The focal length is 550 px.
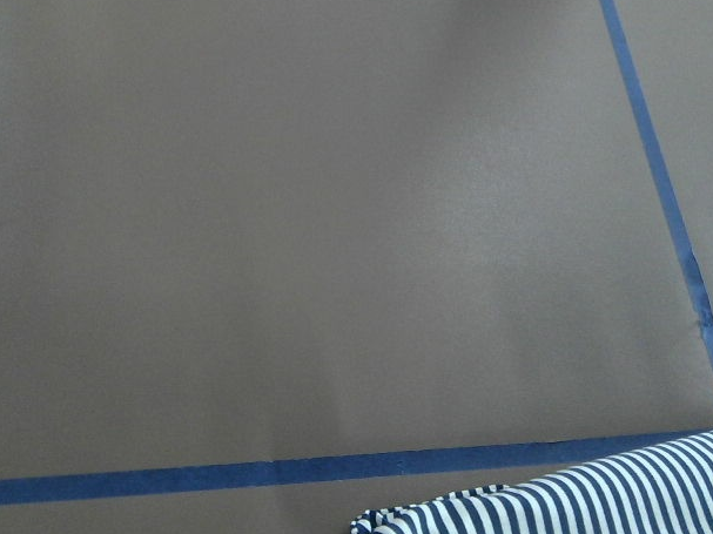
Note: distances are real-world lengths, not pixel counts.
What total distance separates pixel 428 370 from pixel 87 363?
15.6 centimetres

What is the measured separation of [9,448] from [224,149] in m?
0.171

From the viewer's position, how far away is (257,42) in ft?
1.038

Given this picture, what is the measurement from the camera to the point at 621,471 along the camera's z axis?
0.768 ft

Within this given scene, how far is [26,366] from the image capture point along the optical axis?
24.1 cm

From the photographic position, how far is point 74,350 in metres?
0.246

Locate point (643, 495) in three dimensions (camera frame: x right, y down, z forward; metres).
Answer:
(0.119, 0.095, 0.227)

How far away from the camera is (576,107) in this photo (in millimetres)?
322

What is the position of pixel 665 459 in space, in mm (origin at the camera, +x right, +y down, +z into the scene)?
(135, 84, 239)

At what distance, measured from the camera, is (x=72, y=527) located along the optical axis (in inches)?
8.70

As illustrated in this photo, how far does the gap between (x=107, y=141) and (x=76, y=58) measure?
58 millimetres

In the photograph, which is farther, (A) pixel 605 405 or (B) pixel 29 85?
(B) pixel 29 85

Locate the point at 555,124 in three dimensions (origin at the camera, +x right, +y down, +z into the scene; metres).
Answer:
(0.114, -0.082, 0.316)

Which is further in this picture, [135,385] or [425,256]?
[425,256]

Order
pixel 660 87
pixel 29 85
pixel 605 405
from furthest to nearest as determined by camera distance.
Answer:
pixel 660 87
pixel 29 85
pixel 605 405

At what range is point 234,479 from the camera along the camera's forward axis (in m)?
0.234

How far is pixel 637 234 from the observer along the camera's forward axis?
0.970ft

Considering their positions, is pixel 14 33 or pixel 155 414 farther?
pixel 14 33

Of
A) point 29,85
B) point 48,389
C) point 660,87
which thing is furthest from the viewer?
point 660,87

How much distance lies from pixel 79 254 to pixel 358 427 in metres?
0.157

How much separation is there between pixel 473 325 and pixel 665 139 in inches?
6.65

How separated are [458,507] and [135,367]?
15.2cm

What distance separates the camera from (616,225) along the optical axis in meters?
0.296
